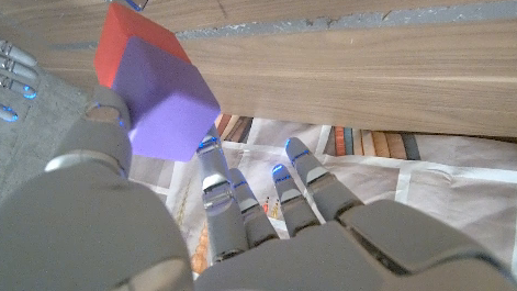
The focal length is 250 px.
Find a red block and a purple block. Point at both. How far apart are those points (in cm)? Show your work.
Red block: at (133, 29), depth ≈ 13.3 cm
Purple block: at (160, 85), depth ≈ 11.2 cm
Offset in the image plane ≈ 4.2 cm
Depth offset = 13.3 − 11.2 = 2.1 cm
Total distance = √(offset in the image plane² + depth offset²) = √(4.2² + 2.1²) = 4.7 cm
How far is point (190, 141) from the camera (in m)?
0.137
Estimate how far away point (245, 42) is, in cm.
35.9
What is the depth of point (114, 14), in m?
0.137
